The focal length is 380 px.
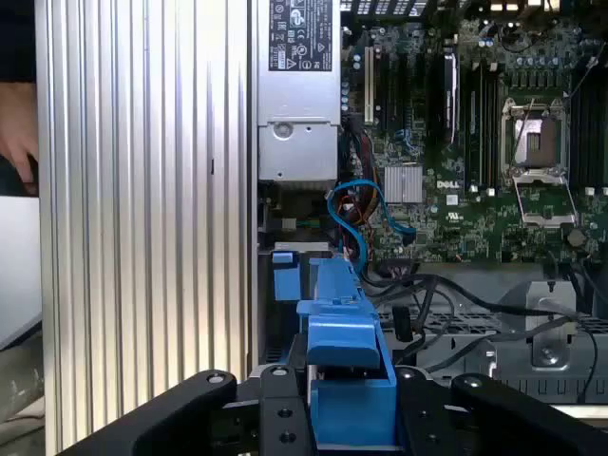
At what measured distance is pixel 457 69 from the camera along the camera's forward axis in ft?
1.20

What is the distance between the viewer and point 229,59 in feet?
1.51

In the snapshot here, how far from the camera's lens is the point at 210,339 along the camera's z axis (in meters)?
0.47

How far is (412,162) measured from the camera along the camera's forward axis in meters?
0.43

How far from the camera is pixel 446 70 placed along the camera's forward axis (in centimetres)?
36.7

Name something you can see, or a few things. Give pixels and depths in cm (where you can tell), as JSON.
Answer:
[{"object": "blue carrier bracket", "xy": [341, 332], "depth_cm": 12.0}, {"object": "looped blue cable", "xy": [351, 203]}]

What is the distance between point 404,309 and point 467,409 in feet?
0.49

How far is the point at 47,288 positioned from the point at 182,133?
10.28 inches

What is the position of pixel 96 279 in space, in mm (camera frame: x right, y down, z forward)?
(-259, 59, 468)

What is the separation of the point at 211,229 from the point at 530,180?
1.249ft

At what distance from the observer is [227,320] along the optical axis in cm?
46.8

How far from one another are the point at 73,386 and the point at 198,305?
192mm

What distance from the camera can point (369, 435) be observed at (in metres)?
0.11

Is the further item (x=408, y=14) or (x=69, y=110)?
(x=69, y=110)

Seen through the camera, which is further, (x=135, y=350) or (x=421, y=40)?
(x=135, y=350)

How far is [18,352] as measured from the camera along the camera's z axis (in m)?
0.49

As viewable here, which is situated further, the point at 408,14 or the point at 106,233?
the point at 106,233

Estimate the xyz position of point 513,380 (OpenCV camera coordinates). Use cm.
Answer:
(20.7, 14.5, 36.7)
